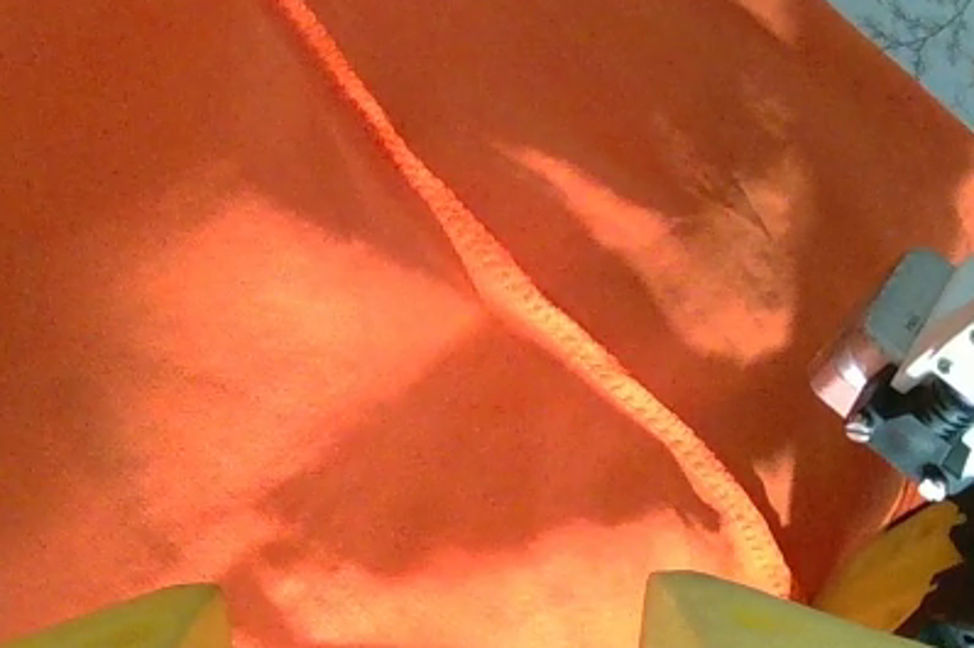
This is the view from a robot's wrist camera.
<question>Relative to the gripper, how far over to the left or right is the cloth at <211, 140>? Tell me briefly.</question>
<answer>From here, 4.7 cm to the left.</answer>
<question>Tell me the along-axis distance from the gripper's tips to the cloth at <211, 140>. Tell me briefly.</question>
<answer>Roughly 13.0 cm ahead of the tips.</answer>
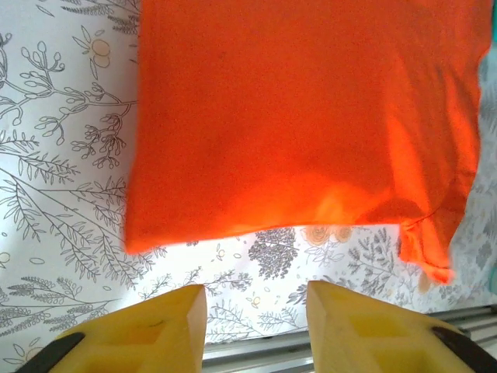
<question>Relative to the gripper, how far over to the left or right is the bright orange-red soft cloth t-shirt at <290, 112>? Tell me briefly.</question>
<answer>From here, 3.2 cm to the right.</answer>
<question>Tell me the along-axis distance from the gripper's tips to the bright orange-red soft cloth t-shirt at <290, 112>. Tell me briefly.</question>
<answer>Roughly 19.9 cm ahead of the tips.</answer>
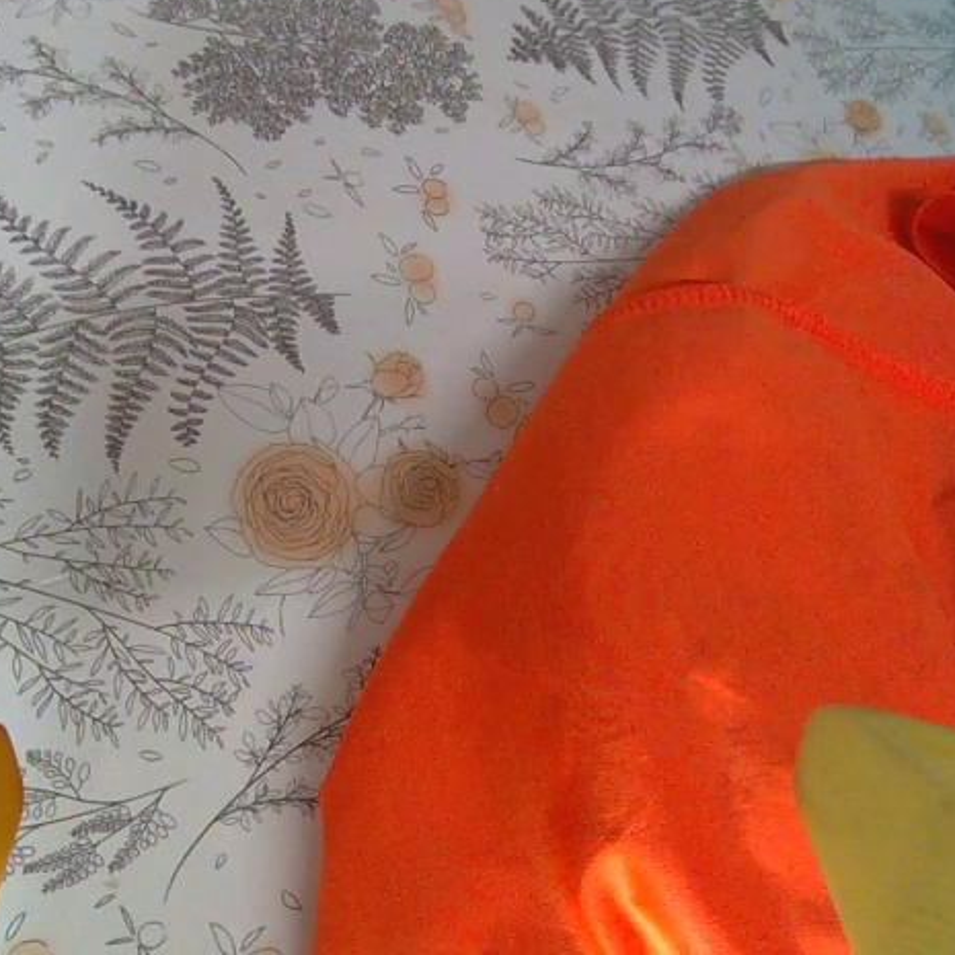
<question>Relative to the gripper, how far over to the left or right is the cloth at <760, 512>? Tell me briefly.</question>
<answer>From here, 10.3 cm to the right.</answer>
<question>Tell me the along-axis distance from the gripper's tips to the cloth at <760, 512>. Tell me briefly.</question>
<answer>Roughly 13.0 cm ahead of the tips.</answer>
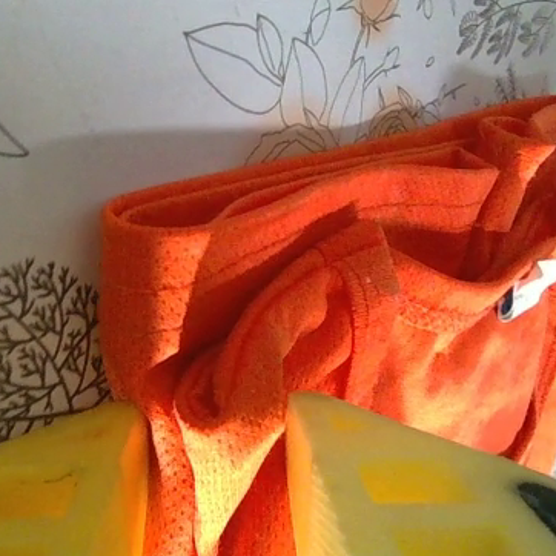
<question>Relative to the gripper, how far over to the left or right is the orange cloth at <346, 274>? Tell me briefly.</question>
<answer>From here, 2.2 cm to the right.</answer>
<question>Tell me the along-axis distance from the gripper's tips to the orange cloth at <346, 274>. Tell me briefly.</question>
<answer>Roughly 1.7 cm ahead of the tips.</answer>
